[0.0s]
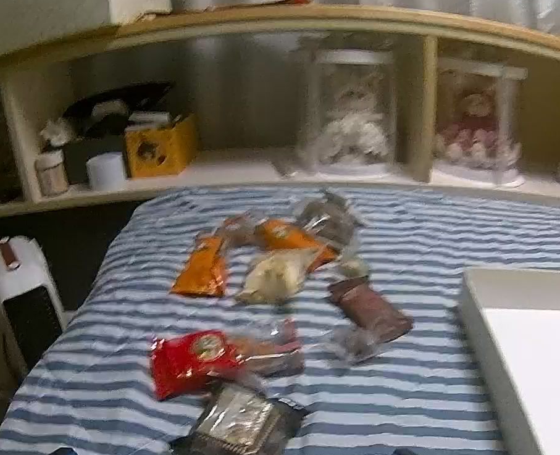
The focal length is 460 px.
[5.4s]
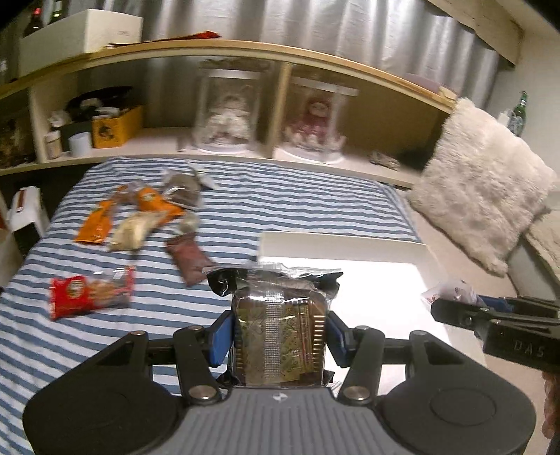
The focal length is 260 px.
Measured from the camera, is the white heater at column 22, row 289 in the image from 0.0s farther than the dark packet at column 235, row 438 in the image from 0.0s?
yes
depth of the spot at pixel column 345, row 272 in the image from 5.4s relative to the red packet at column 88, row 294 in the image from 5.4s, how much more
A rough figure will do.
16cm
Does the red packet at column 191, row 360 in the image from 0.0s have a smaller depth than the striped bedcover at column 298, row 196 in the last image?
yes
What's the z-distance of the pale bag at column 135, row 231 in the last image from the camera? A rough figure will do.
34cm
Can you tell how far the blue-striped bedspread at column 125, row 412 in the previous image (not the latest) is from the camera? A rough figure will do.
32cm
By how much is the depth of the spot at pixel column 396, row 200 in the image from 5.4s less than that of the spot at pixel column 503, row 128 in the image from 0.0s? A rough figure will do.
11cm
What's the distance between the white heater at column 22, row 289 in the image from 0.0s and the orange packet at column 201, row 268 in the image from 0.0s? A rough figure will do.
31cm
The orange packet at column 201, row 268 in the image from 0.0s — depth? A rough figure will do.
48cm
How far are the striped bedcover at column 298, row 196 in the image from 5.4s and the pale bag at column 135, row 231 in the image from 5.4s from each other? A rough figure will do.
33cm
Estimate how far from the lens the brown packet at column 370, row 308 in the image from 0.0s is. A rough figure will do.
45cm
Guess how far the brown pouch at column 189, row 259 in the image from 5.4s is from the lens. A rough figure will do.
37cm
